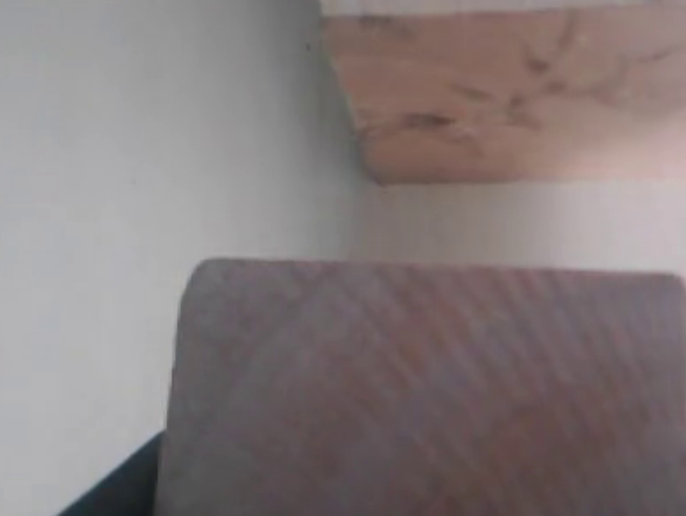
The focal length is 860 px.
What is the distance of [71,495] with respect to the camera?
207 mm

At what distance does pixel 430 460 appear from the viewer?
88 mm

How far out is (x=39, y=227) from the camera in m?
0.223

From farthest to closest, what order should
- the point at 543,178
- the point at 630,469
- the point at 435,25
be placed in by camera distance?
the point at 543,178 → the point at 435,25 → the point at 630,469

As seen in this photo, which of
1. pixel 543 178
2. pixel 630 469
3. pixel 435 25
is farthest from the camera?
pixel 543 178

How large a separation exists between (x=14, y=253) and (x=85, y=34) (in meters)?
0.059

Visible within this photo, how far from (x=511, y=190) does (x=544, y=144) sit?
0.077 feet

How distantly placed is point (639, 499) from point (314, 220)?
0.130 m

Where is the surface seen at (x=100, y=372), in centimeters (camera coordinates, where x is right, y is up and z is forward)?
(-5.6, -2.7, 20.9)

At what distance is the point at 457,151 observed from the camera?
188 mm

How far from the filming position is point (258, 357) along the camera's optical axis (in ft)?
0.305

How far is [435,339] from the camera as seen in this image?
0.299ft

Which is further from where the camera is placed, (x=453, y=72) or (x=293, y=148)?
(x=293, y=148)

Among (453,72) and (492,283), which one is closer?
(492,283)

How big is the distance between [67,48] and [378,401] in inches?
6.87

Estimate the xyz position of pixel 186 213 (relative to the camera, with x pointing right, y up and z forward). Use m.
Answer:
(-0.038, 0.011, 0.215)

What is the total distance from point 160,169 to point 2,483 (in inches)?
3.22

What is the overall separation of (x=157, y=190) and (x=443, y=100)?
0.276 ft

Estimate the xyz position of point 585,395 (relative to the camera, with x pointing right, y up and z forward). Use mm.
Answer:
(25, -14, 89)

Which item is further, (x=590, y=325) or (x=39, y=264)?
(x=39, y=264)

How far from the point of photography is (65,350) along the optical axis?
213 millimetres

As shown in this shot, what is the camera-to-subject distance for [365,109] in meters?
0.171

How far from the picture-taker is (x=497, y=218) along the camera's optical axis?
0.204 m
